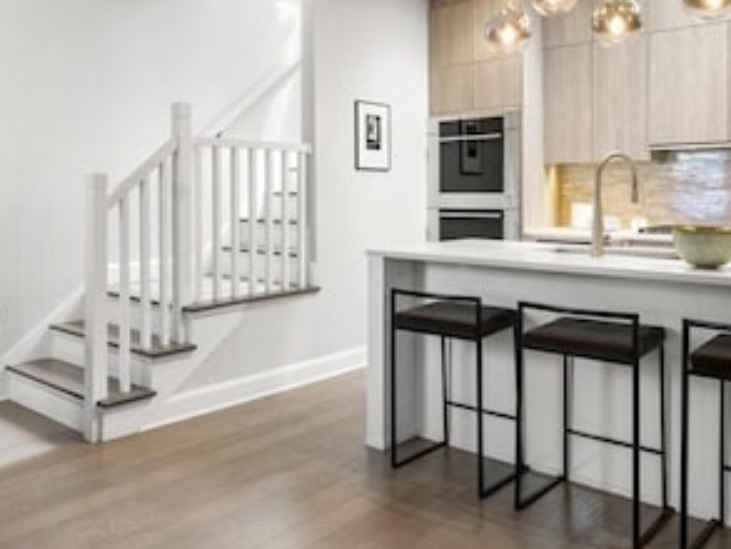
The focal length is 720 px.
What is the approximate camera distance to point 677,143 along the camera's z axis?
15.8ft

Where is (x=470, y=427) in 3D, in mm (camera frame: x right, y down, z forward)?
(472, 689, 3485)

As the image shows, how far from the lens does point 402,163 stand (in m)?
5.46

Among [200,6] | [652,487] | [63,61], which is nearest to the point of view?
[652,487]

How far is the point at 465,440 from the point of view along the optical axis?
3519 millimetres

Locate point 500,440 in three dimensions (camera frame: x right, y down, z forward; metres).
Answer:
(0.59, 0.72, 3.37)

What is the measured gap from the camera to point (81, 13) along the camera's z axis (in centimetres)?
434

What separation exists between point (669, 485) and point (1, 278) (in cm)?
356

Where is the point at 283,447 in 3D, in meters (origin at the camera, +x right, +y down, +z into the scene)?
(-0.40, 0.80, 3.53)

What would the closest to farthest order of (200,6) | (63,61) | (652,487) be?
(652,487)
(63,61)
(200,6)

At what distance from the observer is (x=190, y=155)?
3851 mm

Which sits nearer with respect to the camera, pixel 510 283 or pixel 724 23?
pixel 510 283

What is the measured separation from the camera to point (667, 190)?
5.18m

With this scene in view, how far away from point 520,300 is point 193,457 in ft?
5.36

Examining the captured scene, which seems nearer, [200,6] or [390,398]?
[390,398]

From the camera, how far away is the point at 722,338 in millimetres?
2545

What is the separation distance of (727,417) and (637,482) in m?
0.45

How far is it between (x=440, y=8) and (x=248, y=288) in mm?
2789

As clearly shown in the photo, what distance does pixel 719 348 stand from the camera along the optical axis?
2448 millimetres

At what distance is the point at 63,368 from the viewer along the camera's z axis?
13.6ft

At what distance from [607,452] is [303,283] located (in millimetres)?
2230

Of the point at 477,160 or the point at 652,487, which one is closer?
the point at 652,487

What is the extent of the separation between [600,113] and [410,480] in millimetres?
3157
